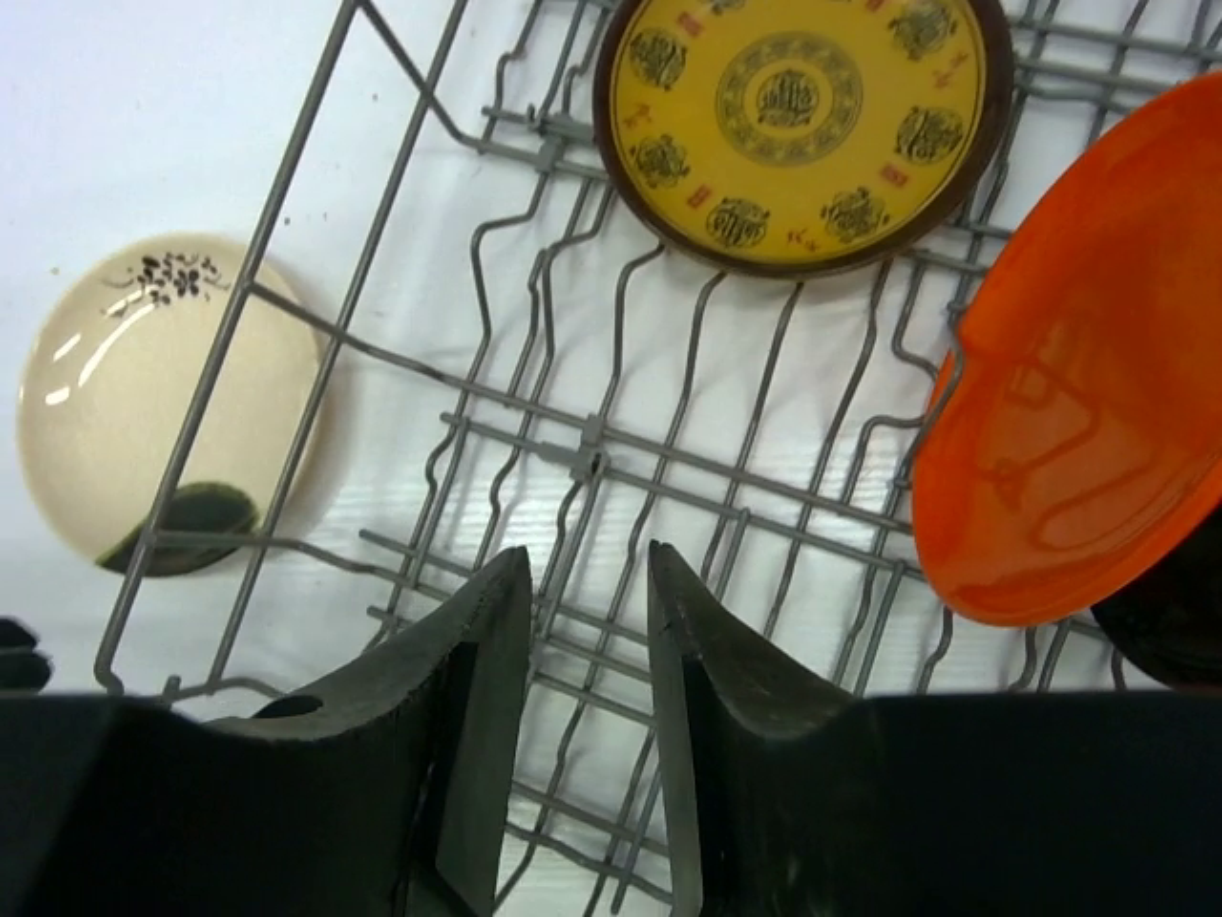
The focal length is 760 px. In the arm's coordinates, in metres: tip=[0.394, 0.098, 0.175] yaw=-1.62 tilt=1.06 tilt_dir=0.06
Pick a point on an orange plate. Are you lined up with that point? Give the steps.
Orange plate: at (1066, 467)
Spot straight below the gripper: (674, 578)
Error right in the image ≈ 0.118 m
Error up in the image ≈ 0.028 m
Image right, in the arm's axes = (cos(yaw), sin(yaw)) = (cos(-1.62), sin(-1.62)) = (-0.049, -0.999)
Image up, in the arm's axes = (-sin(yaw), cos(yaw)) = (0.999, -0.049)
Move = error right × image right + error up × image up = 0.118 × (-0.049, -0.999) + 0.028 × (0.999, -0.049) = (0.022, -0.119) m
Target = tip + move = (0.394, 0.098) + (0.022, -0.119) = (0.416, -0.021) m
Distance to move = √(0.022² + (-0.119)²) = 0.121 m
Lined up (within 0.02 m)? 0.121 ≥ 0.02, so no
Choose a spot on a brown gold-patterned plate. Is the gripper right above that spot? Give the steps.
Brown gold-patterned plate: at (787, 138)
Spot straight below the gripper: (674, 578)
Error right in the image ≈ 0.049 m
Error up in the image ≈ 0.161 m
Image right, in the arm's axes = (cos(yaw), sin(yaw)) = (cos(-1.62), sin(-1.62)) = (-0.049, -0.999)
Image up, in the arm's axes = (-sin(yaw), cos(yaw)) = (0.999, -0.049)
Move = error right × image right + error up × image up = 0.049 × (-0.049, -0.999) + 0.161 × (0.999, -0.049) = (0.158, -0.057) m
Target = tip + move = (0.394, 0.098) + (0.158, -0.057) = (0.552, 0.041) m
Distance to move = √(0.158² + (-0.057)²) = 0.168 m
Lined up (within 0.02 m)? 0.168 ≥ 0.02, so no
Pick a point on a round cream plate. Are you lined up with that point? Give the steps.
Round cream plate: at (125, 342)
Spot straight below the gripper: (674, 578)
Error right in the image ≈ -0.252 m
Error up in the image ≈ 0.111 m
Image right, in the arm's axes = (cos(yaw), sin(yaw)) = (cos(-1.62), sin(-1.62)) = (-0.049, -0.999)
Image up, in the arm's axes = (-sin(yaw), cos(yaw)) = (0.999, -0.049)
Move = error right × image right + error up × image up = -0.252 × (-0.049, -0.999) + 0.111 × (0.999, -0.049) = (0.123, 0.246) m
Target = tip + move = (0.394, 0.098) + (0.123, 0.246) = (0.517, 0.344) m
Distance to move = √(0.123² + 0.246²) = 0.275 m
Lined up (within 0.02 m)? 0.275 ≥ 0.02, so no
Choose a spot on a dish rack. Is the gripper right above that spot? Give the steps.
Dish rack: at (774, 478)
Spot straight below the gripper: (674, 578)
Error right in the image ≈ 0.039 m
Error up in the image ≈ 0.037 m
Image right, in the arm's axes = (cos(yaw), sin(yaw)) = (cos(-1.62), sin(-1.62)) = (-0.049, -0.999)
Image up, in the arm's axes = (-sin(yaw), cos(yaw)) = (0.999, -0.049)
Move = error right × image right + error up × image up = 0.039 × (-0.049, -0.999) + 0.037 × (0.999, -0.049) = (0.035, -0.041) m
Target = tip + move = (0.394, 0.098) + (0.035, -0.041) = (0.429, 0.057) m
Distance to move = √(0.035² + (-0.041)²) = 0.054 m
Lined up (within 0.02 m)? 0.054 ≥ 0.02, so no
